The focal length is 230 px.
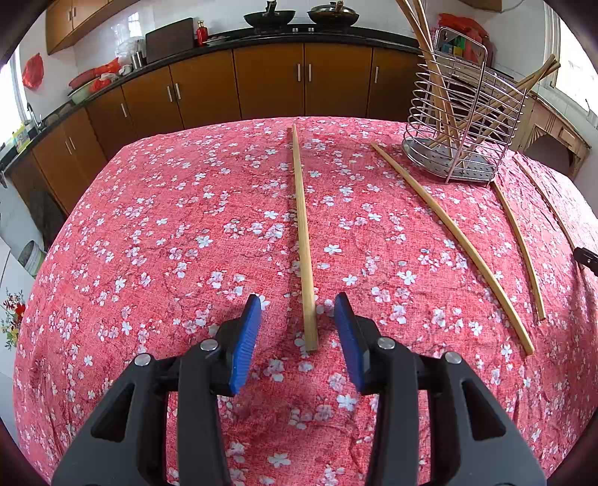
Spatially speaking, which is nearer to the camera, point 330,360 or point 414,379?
point 414,379

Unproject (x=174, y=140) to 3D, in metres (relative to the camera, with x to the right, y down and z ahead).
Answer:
(-0.178, -0.148, 0.275)

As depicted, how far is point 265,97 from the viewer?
110.6 centimetres

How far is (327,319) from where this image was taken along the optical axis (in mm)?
122

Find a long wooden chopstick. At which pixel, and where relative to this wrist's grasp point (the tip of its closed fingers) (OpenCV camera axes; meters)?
(301, 224), offset (0.002, -0.048, 0.033)

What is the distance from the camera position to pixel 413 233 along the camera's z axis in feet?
0.53

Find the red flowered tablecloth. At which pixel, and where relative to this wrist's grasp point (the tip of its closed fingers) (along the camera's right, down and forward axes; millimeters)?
(168, 243), offset (-99, -35, 27)

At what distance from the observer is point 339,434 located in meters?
0.08

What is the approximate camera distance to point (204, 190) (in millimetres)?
197

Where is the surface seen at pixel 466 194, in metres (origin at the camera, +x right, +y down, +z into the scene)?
(0.178, -0.051, 0.193)

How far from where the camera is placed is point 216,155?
236 millimetres

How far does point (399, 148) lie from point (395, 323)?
0.21m

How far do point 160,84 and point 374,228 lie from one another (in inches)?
57.35

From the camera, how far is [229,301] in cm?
12.9

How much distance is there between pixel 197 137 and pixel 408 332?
0.33 m

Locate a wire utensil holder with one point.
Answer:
(459,123)

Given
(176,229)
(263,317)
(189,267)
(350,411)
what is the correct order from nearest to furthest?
1. (350,411)
2. (263,317)
3. (189,267)
4. (176,229)

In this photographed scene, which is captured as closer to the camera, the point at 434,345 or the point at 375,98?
the point at 434,345

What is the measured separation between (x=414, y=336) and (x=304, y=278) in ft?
0.24

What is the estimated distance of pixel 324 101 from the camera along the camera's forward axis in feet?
3.76
